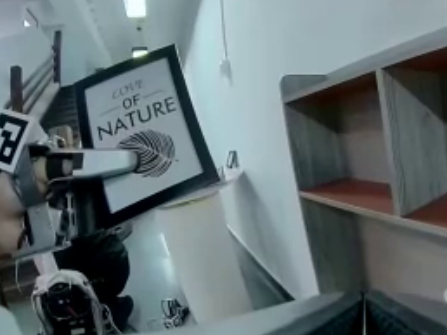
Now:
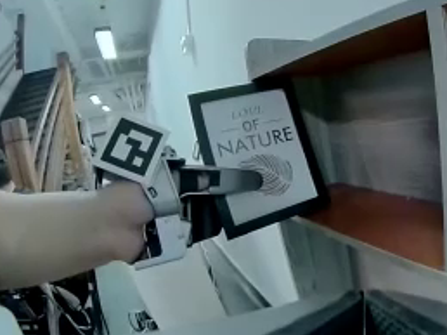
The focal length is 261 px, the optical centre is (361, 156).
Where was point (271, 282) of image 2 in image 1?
[292, 273]
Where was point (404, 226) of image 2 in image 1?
[379, 199]
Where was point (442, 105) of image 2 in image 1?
[384, 119]
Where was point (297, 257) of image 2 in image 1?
[313, 232]
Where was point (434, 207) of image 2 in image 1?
hidden
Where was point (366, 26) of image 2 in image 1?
[349, 76]
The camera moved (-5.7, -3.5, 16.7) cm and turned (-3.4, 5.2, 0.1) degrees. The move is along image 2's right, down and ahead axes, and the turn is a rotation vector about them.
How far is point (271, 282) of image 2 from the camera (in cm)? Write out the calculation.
In image 1: (292, 273)
Lens distortion: too large to triangulate
Estimated depth ≈ 102.0 cm
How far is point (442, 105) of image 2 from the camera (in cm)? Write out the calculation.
In image 1: (384, 119)
Lens distortion: small
With the camera's turn undone = (384, 119) rotated by (3.4, -5.2, -0.1) degrees = (360, 103)
Disparity in x = 360 - 442 = -82 px
Pixels from centre = 360 - 361 = -1 px
Depth = (focal length × move right - pixels from centre × move ahead) / disparity = (261 × (-5.7) - (-1) × 16.7) / (-82) = (-1487.7 - (-16.7)) / (-82) = -1471 / (-82) = 17.9 cm
